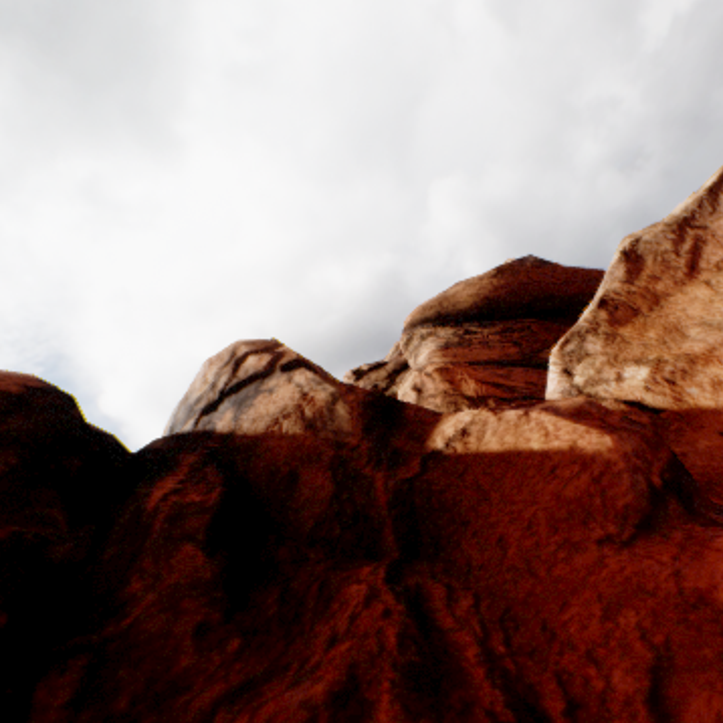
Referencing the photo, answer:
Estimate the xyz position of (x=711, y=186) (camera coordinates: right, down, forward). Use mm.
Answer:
(4895, -2401, 8845)

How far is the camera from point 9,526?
5030 millimetres

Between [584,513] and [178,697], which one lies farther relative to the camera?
[584,513]

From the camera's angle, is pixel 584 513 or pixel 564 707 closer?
pixel 564 707

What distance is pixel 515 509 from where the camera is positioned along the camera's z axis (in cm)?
448

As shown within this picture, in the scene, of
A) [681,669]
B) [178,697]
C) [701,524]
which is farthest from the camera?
[701,524]

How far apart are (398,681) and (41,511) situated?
11.8ft

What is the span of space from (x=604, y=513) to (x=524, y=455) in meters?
0.91

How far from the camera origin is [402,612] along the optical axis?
3.68 meters

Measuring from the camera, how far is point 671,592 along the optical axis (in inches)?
129

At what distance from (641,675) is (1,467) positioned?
5.00 meters

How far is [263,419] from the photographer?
6992 millimetres

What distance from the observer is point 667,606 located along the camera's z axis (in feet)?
10.5

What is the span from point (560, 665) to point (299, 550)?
95.3 inches

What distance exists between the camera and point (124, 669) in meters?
3.97

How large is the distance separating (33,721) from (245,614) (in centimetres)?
134

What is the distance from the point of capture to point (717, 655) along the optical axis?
282 cm

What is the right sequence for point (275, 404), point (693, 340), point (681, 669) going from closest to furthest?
point (681, 669), point (275, 404), point (693, 340)

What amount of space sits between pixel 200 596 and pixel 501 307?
12799 millimetres

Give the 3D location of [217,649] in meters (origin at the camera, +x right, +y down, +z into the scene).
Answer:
(-0.90, 1.84, 4.04)

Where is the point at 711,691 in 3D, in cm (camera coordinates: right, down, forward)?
(168, 158, 267)

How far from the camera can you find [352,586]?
4.05m

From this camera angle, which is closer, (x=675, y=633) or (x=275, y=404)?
(x=675, y=633)
